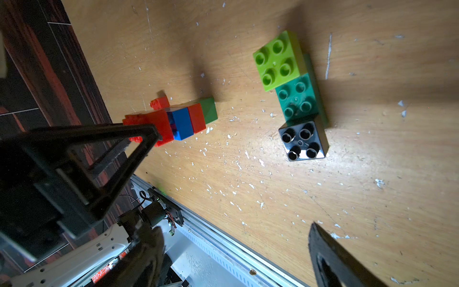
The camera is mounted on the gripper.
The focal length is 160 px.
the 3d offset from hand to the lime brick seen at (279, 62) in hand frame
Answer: 3.5 centimeters to the right, 8.4 centimeters up and 7.2 centimeters forward.
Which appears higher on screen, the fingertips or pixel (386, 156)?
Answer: Pixel (386, 156).
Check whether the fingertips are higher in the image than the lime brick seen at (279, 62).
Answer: No.
